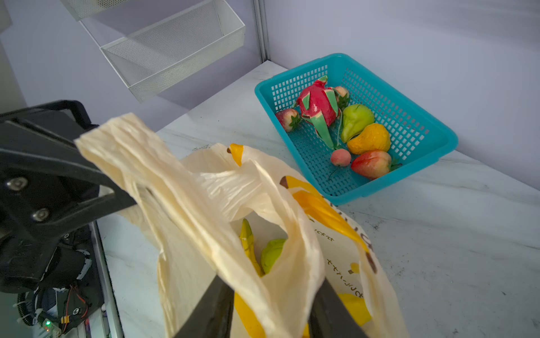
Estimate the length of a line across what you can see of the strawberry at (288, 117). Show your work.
Actual size ≈ 4.9 cm
Opposite edges: (284, 110), (295, 127)
Size in pixels = √((295 − 284)² + (127 − 110)²) = 20 px
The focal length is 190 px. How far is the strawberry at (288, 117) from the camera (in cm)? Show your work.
Depth = focal length × actual size / size in pixels = 190 × 4.9 / 20 = 46.6 cm
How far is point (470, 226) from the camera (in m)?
0.337
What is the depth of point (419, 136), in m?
0.367
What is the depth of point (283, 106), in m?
0.537
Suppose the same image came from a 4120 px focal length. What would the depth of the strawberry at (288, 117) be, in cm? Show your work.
Depth = focal length × actual size / size in pixels = 4120 × 4.9 / 20 = 1009.4 cm
